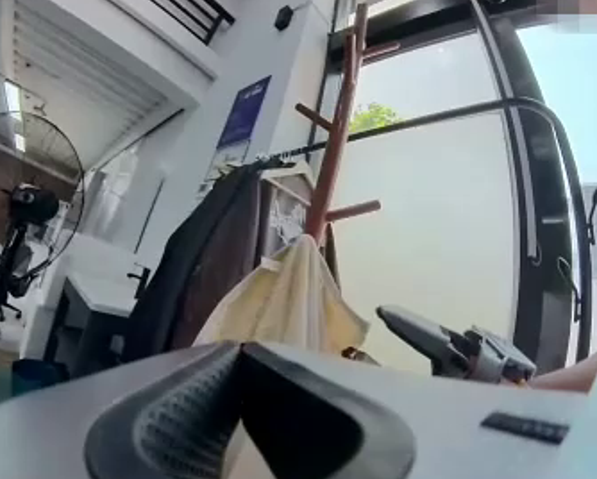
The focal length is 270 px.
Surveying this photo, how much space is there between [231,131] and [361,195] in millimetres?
798

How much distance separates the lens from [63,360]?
1159 millimetres

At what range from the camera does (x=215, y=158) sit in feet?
4.671

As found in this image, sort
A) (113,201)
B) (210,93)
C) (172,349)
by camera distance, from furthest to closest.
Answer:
1. (210,93)
2. (113,201)
3. (172,349)

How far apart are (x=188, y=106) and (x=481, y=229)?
224.4cm

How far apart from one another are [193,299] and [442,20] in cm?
177.5

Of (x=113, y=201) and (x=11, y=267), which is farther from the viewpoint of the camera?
(x=113, y=201)

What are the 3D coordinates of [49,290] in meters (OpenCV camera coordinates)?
(-1.430, 0.344, 1.164)

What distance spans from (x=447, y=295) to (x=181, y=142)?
1975 millimetres

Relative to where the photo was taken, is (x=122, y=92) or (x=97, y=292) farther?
(x=122, y=92)

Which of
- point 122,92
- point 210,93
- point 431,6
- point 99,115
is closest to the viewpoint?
point 431,6

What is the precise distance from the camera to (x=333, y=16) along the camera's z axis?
1.671 m

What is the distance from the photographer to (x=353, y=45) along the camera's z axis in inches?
20.58

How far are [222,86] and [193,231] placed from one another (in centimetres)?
163.6

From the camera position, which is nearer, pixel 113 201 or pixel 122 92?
pixel 113 201

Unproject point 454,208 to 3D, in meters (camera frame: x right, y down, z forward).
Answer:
(0.602, -0.109, 1.004)

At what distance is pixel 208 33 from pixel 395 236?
2631 mm

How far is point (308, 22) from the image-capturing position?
1419 millimetres

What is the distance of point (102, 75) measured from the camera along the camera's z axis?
202.0cm

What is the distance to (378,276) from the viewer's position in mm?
1093

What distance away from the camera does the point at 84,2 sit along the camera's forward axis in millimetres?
1085

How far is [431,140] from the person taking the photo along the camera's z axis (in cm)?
113.7

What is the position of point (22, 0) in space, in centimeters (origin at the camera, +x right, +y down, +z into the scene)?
(-184.3, -169.0, 82.1)
